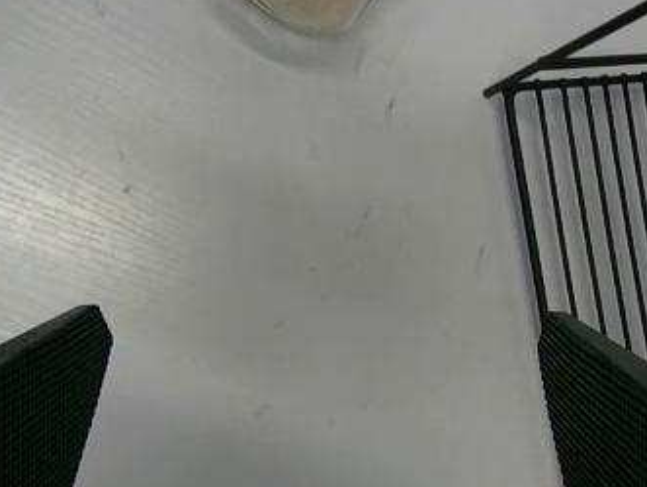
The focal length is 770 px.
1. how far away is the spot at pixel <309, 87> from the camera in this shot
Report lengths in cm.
The camera is 36.2 centimetres from the spot at pixel <309, 87>.
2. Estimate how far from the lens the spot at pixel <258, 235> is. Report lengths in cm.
The spot at pixel <258, 235> sits about 34.9 centimetres away.
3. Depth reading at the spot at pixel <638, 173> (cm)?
The depth is 41.2 centimetres.
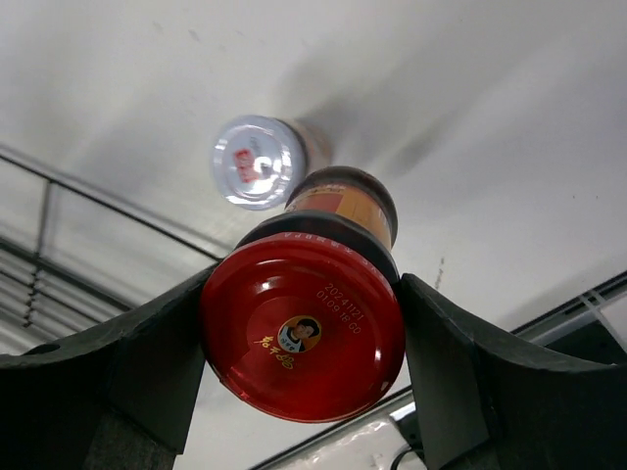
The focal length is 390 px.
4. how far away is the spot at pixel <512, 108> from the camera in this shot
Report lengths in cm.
The camera is 29.1 centimetres from the spot at pixel <512, 108>.
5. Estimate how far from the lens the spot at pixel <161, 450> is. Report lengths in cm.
The spot at pixel <161, 450> sits about 9.9 centimetres away.
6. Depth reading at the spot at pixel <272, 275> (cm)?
The depth is 11.2 centimetres.
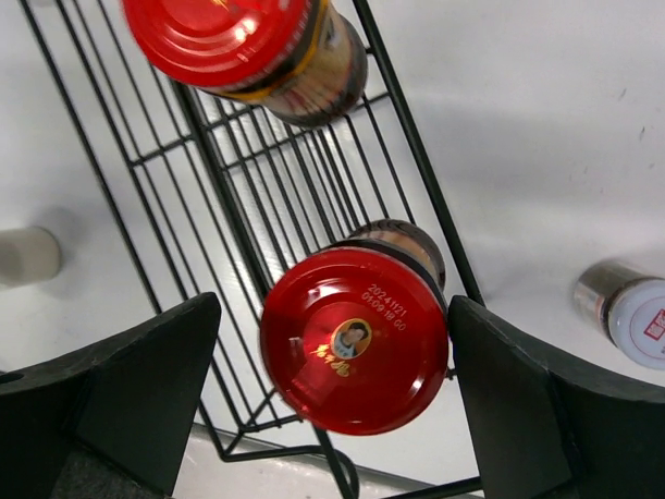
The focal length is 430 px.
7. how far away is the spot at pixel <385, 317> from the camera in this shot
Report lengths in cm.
The camera is 13.8 centimetres from the spot at pixel <385, 317>.
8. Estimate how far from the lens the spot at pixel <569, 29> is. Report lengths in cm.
The spot at pixel <569, 29> sits about 35.0 centimetres away.
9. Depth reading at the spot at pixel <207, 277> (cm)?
The depth is 46.0 centimetres.
